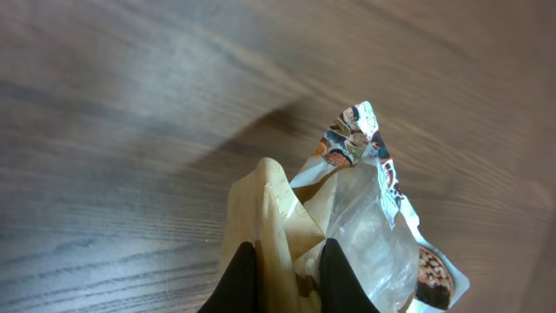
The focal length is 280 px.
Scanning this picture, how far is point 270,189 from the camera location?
0.096 m

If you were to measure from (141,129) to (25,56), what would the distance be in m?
0.073

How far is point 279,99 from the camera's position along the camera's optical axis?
25.4cm

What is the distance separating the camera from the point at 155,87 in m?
0.202

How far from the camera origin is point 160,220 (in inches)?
8.73

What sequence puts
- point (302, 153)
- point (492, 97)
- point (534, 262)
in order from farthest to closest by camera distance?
point (534, 262) → point (492, 97) → point (302, 153)

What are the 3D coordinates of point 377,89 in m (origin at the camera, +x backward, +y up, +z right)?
(-0.315, 0.076, 0.110)

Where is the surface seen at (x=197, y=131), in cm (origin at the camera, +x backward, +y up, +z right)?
(-22.3, 2.0, -6.4)

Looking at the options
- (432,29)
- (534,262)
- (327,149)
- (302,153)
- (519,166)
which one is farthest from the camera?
(534,262)

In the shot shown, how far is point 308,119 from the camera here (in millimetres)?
275

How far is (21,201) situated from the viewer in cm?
17.6

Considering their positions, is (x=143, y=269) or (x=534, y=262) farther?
(x=534, y=262)

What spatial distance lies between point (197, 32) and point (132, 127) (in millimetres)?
84

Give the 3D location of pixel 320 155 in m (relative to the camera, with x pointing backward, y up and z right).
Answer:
(-0.145, 0.001, 0.021)

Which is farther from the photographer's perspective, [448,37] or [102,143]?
[448,37]

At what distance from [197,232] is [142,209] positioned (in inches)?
1.94

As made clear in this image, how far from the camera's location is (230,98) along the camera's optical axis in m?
0.232

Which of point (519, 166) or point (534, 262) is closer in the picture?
point (519, 166)

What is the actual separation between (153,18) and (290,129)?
0.140 m

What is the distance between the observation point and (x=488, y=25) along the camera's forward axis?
0.406m

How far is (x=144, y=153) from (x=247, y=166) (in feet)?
0.276

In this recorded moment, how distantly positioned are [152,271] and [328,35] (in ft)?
0.853

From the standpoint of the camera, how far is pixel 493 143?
483 mm
